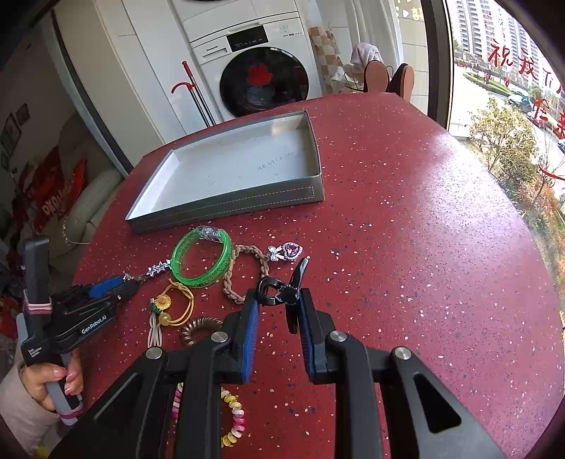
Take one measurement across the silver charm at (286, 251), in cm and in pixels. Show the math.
Actual size: about 3.2 cm
Edge pixels: (267, 252), (302, 251)
Size in the image = sqrt((302 - 267)^2 + (252 - 251)^2) = 35 px
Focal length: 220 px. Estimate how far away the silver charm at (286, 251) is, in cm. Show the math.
Distance from the camera = focal length * actual size / size in the image = 220 * 3.2 / 35 = 20.1 cm
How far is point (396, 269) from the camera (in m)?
0.168
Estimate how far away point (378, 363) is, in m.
0.064
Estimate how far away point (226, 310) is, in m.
0.188
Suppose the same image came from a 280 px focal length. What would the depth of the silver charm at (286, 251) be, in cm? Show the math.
Distance from the camera = focal length * actual size / size in the image = 280 * 3.2 / 35 = 25.6 cm
